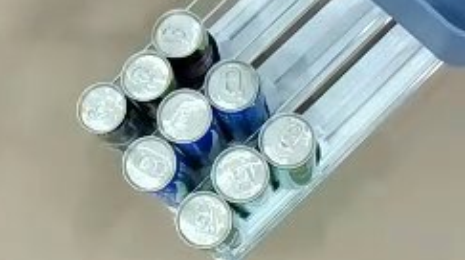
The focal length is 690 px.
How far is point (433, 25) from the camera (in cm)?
46.2
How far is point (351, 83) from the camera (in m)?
0.755
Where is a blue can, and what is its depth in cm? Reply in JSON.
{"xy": [186, 115], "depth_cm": 63.8}
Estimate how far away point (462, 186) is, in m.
0.718
